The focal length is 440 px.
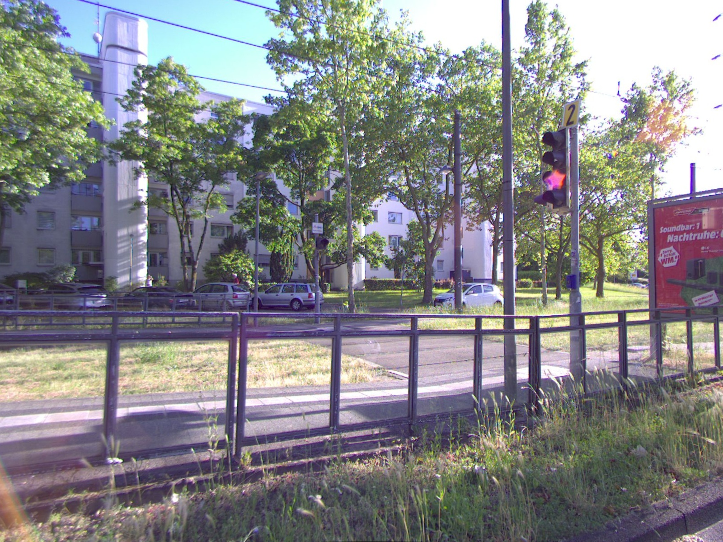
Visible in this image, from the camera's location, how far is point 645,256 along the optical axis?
7.57 m

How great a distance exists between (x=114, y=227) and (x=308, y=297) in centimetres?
2020

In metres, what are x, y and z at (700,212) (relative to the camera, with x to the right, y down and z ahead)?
(5.32, -0.88, 6.83)

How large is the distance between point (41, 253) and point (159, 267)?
846cm

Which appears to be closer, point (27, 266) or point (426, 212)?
point (426, 212)

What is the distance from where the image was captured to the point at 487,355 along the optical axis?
826cm

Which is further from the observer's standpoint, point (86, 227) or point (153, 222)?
point (153, 222)

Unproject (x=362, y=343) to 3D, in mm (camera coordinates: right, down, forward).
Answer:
(29, 1476, 9455)

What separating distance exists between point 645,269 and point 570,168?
267cm

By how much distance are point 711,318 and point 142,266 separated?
37.2 m

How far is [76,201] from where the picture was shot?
36.9 meters

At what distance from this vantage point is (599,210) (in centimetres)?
4150

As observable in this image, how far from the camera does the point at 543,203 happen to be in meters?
6.50

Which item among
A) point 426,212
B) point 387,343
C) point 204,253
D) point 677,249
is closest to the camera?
point 677,249

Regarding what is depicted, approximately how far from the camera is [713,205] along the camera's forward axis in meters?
6.69

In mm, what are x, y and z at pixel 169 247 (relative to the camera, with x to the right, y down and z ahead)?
(-17264, -2031, 40655)

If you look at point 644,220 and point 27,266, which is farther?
point 27,266

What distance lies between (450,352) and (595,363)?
8.07 feet

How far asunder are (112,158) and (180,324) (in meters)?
25.1

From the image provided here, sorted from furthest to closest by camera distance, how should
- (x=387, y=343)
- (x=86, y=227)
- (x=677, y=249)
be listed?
(x=86, y=227) > (x=387, y=343) > (x=677, y=249)

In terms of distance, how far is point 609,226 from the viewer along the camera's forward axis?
1618 inches

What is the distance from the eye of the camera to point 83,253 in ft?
122

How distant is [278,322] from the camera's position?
14.0 m
